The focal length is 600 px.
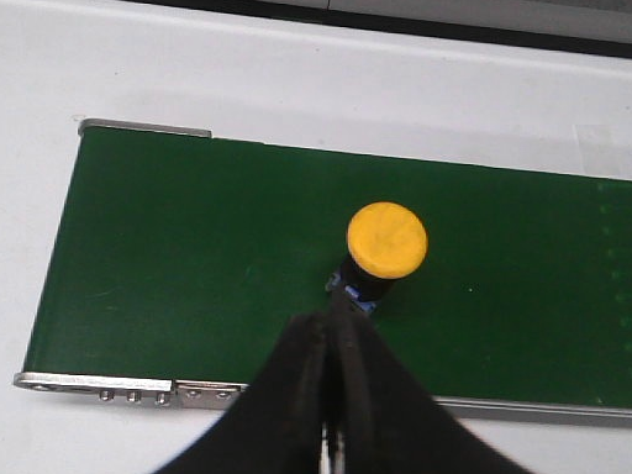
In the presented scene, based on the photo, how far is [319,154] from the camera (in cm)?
38.3

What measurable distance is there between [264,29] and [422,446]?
18.95 inches

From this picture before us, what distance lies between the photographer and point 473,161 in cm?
47.8

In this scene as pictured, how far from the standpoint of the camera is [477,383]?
0.336m

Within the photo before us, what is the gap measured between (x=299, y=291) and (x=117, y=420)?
138mm

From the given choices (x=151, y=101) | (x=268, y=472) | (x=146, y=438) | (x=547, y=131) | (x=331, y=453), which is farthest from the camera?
(x=547, y=131)

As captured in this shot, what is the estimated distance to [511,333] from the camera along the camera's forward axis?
13.78 inches

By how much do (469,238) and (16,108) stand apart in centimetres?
33.6

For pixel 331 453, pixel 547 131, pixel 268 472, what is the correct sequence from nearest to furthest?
pixel 268 472
pixel 331 453
pixel 547 131

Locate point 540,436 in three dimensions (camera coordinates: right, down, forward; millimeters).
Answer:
(145, 129, 398)

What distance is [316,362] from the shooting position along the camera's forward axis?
97 millimetres

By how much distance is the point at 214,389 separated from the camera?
322 mm

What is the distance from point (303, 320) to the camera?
0.376ft

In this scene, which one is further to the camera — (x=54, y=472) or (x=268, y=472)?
(x=54, y=472)

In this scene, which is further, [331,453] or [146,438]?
[146,438]

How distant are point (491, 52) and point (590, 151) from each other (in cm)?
11.9

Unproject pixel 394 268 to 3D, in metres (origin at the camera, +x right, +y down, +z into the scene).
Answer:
(0.036, 0.015, 0.281)

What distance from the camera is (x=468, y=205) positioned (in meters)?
0.380

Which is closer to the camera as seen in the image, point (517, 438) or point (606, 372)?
point (606, 372)

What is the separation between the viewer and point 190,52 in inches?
19.13

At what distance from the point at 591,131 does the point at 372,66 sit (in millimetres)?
191

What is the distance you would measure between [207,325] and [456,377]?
13.9cm

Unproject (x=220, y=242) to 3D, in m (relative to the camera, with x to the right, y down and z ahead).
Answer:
(-0.056, 0.003, 0.354)
